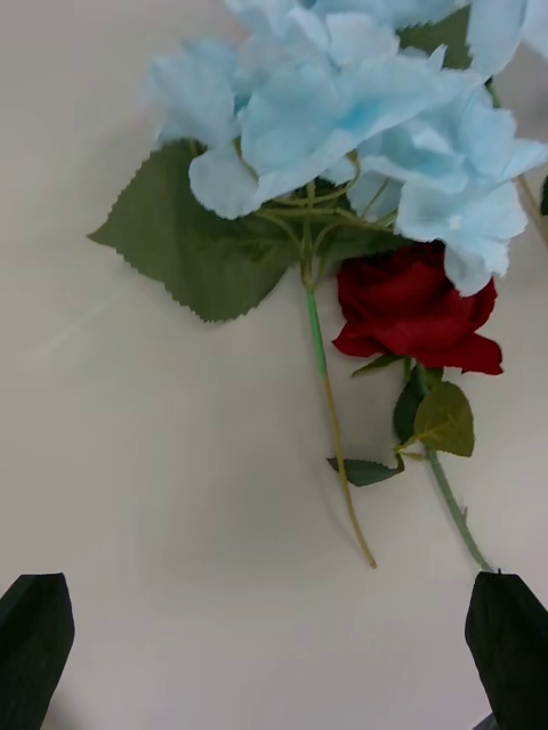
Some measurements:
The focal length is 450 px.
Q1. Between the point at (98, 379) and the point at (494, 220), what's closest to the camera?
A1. The point at (494, 220).

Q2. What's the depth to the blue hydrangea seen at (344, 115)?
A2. ~5.4 inches.

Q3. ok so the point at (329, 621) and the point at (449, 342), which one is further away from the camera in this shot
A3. The point at (329, 621).

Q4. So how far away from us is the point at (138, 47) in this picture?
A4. ~8.1 inches.

